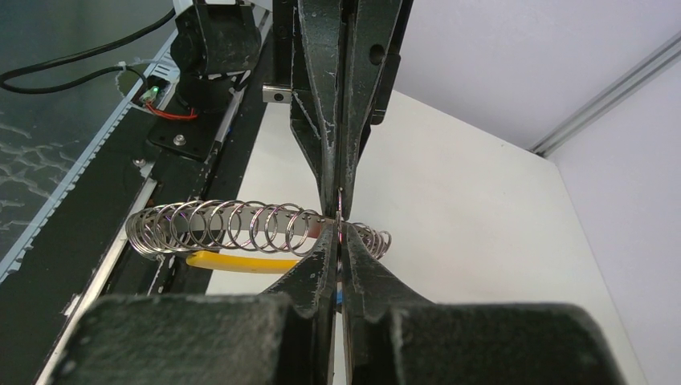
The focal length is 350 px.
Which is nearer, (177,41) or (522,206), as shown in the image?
(177,41)

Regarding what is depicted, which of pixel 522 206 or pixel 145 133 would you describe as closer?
pixel 145 133

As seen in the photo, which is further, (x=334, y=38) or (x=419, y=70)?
(x=419, y=70)

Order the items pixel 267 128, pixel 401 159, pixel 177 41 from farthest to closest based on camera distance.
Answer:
pixel 401 159 → pixel 267 128 → pixel 177 41

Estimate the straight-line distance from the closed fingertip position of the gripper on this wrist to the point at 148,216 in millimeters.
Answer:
90

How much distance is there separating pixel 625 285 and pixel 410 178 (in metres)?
0.452

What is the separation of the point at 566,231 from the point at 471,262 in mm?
307

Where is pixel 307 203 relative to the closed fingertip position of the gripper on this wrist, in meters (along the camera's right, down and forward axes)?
(-0.047, -0.003, 0.320)

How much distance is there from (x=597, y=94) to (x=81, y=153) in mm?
966

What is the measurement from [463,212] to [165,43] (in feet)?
1.798

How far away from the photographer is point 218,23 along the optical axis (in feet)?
1.200

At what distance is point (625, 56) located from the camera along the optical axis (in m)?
0.704

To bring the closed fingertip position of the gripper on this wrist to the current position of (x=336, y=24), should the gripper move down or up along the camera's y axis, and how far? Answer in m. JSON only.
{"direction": "up", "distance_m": 0.095}

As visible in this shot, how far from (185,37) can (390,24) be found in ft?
0.970

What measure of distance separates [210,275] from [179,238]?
0.750 ft

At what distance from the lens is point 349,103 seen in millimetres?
165

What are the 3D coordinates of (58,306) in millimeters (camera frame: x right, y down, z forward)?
(-244, 98, 292)

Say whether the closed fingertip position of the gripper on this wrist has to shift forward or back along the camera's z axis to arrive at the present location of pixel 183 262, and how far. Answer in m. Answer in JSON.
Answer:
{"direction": "forward", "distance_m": 0.215}

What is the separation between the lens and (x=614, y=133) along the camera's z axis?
73.5cm

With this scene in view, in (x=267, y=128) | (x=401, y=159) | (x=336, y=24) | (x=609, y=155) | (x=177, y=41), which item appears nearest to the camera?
(x=336, y=24)

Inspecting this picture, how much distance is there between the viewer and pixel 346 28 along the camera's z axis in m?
0.164

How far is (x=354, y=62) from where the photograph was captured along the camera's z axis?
0.163m

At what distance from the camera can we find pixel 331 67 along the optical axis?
0.532ft

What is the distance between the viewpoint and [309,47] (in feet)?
0.523

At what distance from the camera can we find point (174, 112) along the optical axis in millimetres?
447

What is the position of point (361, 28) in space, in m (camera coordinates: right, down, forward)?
(0.008, -0.076, 0.159)

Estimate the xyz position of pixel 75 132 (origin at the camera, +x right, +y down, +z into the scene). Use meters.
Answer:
(-0.300, -0.067, 0.382)
